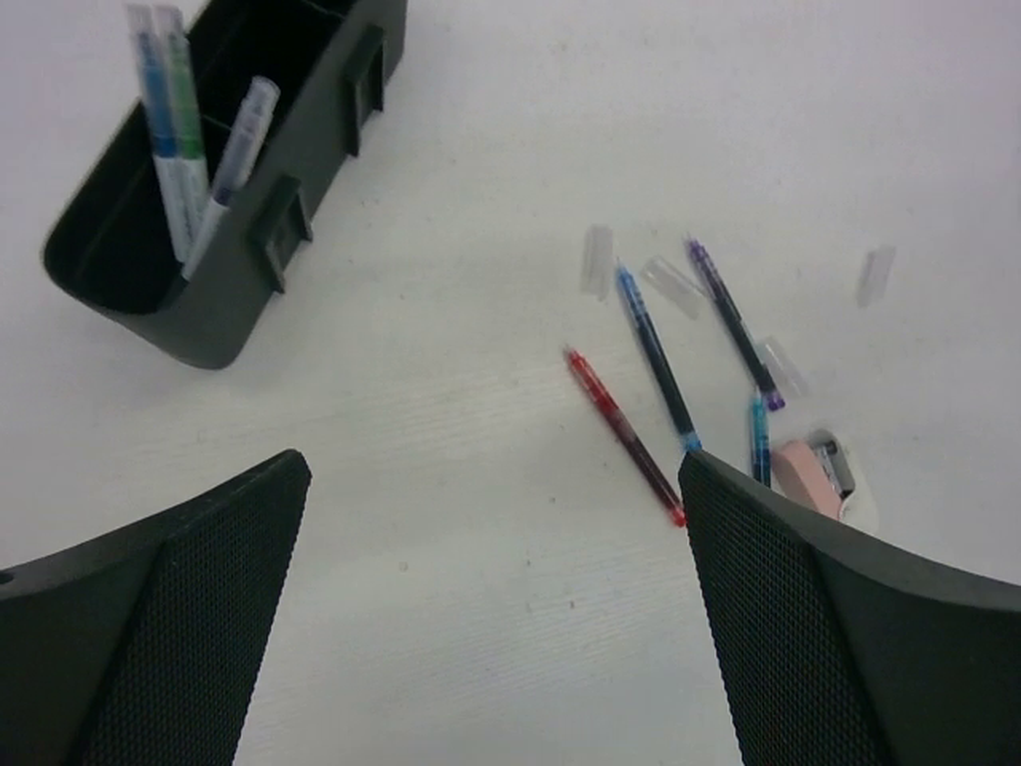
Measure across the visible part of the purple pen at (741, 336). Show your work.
True size ≈ 11.8 cm
Edge pixels: (691, 239), (779, 409)
Size in pixels = sqrt((779 - 691)^2 + (409 - 239)^2) = 191 px
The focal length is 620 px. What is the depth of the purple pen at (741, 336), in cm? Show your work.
Depth = focal length * true size / size in pixels = 620 * 11.8 / 191 = 38.3 cm
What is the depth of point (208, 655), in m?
0.102
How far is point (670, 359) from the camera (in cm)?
37.2
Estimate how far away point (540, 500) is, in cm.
33.9
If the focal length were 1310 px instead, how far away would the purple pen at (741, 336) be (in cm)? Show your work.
Depth = focal length * true size / size in pixels = 1310 * 11.8 / 191 = 80.9 cm
